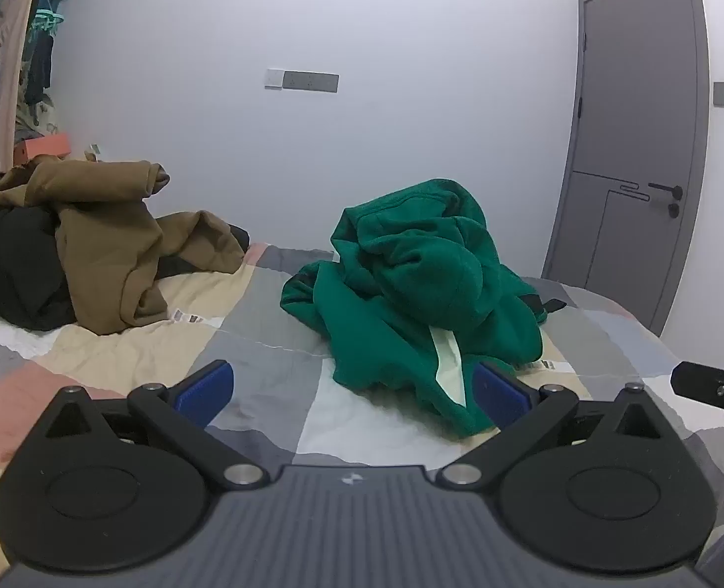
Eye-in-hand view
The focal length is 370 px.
Question: Please estimate how far the bed located at (x=265, y=314) lies from the brown garment located at (x=107, y=244).
Answer: ~30.9 centimetres.

Question: What's the length of the vector from the green hoodie located at (x=419, y=289) to the spot at (x=563, y=315)?
Answer: ~45.6 centimetres.

Question: What is the depth value of the brown garment located at (x=107, y=244)?
Answer: ~50.7 centimetres.

Question: Tell me how far into the scene the spot at (x=434, y=273) sits, measured from the camera.
Answer: ~43.3 centimetres.

Question: which is nearer, the green hoodie located at (x=419, y=289) or the bed located at (x=265, y=314)
Answer: The green hoodie.

Question: Checking: how far is the spot at (x=409, y=121) from my camera right now?
Answer: ~163.4 centimetres.

